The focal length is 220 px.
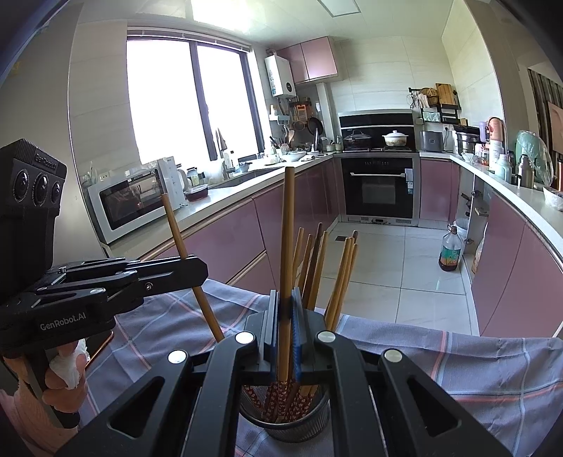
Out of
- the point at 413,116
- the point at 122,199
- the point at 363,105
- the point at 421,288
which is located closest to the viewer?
the point at 122,199

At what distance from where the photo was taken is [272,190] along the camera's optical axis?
4.079ft

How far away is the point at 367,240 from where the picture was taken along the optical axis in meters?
1.936

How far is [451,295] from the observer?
1.088 metres

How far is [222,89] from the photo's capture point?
5.333ft

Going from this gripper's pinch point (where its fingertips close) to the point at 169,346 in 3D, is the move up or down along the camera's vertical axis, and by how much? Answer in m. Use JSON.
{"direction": "down", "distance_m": 0.147}

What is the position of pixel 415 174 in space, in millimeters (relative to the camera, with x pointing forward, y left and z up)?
(1729, -1281, 670)

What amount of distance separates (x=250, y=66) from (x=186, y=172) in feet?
5.081

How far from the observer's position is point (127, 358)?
286 mm

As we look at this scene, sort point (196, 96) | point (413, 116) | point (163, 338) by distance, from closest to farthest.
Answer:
point (163, 338) < point (196, 96) < point (413, 116)

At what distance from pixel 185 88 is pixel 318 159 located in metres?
1.304

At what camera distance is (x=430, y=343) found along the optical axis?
8.78 inches

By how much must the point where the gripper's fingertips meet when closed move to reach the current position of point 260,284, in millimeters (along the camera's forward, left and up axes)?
(1086, 127, -197)

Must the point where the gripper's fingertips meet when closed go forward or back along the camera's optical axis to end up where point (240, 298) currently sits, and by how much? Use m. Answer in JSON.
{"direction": "forward", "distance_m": 0.278}

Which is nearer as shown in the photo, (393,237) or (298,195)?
(298,195)

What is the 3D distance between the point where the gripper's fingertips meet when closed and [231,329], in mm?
260

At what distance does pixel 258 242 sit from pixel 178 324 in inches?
32.40

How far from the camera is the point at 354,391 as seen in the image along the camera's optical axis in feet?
0.155

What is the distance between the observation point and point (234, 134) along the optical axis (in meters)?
1.885

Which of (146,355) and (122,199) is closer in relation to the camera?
(146,355)

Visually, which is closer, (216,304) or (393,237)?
(216,304)

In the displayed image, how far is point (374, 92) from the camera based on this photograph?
6.313 feet

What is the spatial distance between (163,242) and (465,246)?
6.155ft

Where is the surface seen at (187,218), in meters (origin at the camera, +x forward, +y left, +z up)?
(0.758, 0.363, 0.093)

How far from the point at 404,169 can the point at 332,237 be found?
101.7cm

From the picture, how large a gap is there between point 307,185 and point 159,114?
4.135 feet

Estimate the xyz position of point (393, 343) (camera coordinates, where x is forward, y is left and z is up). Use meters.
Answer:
(0.247, -0.153, -0.139)
